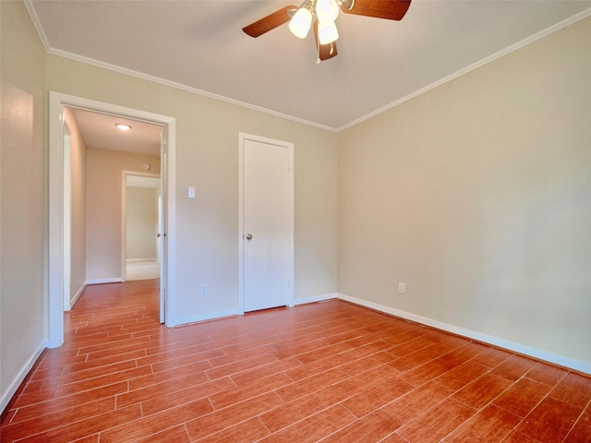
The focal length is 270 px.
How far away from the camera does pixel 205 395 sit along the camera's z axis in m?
1.66

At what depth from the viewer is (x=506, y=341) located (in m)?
2.28

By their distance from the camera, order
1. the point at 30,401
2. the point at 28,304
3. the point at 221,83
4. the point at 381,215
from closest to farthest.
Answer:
the point at 30,401 < the point at 28,304 < the point at 221,83 < the point at 381,215

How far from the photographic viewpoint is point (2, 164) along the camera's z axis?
1506 mm

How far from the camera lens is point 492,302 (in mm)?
2371

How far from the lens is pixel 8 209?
63.1 inches

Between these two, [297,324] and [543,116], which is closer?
[543,116]

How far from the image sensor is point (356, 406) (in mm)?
1560

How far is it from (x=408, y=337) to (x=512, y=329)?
824 millimetres

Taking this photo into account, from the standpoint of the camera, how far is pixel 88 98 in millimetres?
2430

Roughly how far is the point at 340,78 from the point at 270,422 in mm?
2890

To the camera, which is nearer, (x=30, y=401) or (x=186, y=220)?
(x=30, y=401)

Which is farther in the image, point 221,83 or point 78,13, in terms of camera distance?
point 221,83

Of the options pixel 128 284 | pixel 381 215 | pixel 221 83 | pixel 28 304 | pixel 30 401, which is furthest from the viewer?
pixel 128 284

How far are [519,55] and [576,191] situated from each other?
1.20 m

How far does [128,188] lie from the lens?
8602mm

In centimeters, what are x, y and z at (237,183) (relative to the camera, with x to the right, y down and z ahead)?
(-69, -46, 323)

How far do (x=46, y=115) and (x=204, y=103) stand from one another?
138 centimetres

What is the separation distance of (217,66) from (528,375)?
353 centimetres

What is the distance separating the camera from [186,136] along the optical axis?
9.56 feet

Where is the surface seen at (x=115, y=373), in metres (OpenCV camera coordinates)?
(-1.27, 1.07, 1.90)

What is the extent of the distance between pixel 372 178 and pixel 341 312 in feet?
5.80

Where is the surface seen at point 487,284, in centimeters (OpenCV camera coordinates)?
(171, 57, 240)
